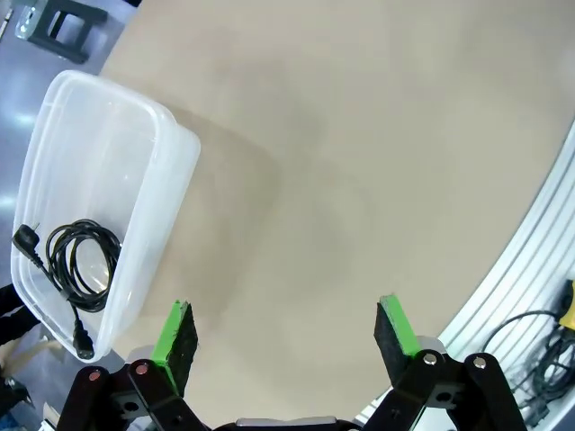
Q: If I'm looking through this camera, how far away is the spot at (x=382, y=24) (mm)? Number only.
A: 325
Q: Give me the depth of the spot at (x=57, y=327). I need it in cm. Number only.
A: 35.1
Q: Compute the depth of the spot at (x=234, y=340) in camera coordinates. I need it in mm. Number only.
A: 411
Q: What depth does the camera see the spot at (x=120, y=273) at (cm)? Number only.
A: 30.5
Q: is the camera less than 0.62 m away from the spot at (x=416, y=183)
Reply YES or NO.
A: YES.
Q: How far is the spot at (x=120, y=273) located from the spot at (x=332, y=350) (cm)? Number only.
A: 26.7
